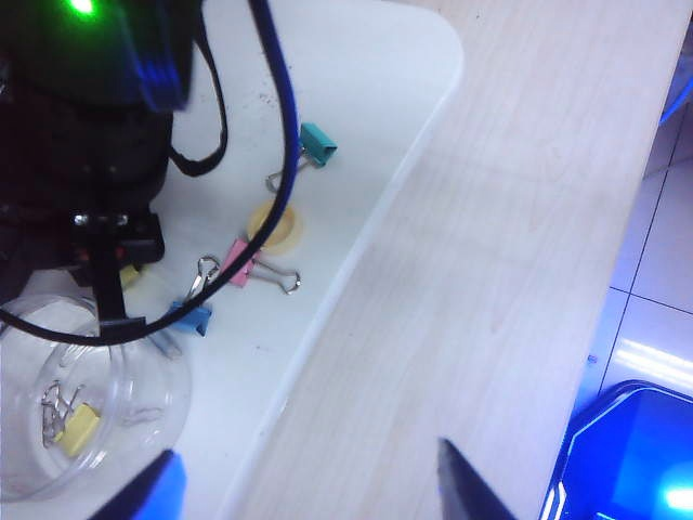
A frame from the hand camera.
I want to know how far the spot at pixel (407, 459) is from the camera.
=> It's about 310 millimeters away.
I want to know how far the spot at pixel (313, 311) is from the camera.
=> It's about 293 millimeters away.
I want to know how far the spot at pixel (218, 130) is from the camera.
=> It's about 350 millimeters away.
